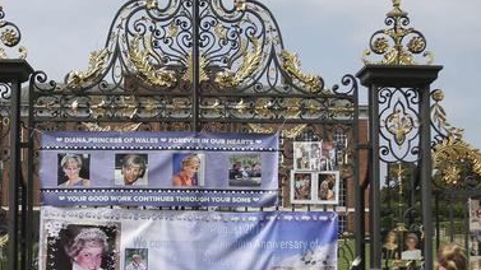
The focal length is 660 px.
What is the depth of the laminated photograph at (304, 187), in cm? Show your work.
Opposite edges: (302, 170), (302, 204)
Physical size ≈ 35.0 cm
Size in pixels = 204 - 170 = 34 px
Distance from the camera = focal length · physical size / size in pixels = 660 · 35.0 / 34 = 679.4 cm
